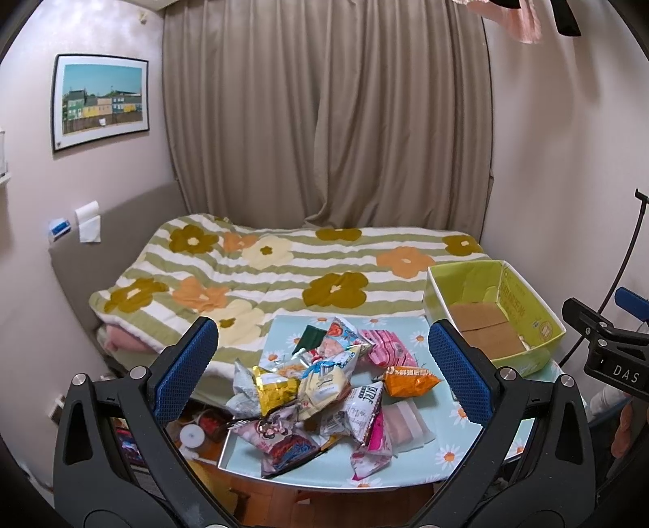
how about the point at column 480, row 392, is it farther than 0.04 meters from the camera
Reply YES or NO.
YES
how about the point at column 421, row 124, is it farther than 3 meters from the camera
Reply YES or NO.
NO
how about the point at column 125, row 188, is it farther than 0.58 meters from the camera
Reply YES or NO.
YES
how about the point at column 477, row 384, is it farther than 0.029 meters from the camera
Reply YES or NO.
YES
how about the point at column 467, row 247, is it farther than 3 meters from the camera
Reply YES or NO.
NO
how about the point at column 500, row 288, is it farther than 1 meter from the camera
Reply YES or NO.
NO
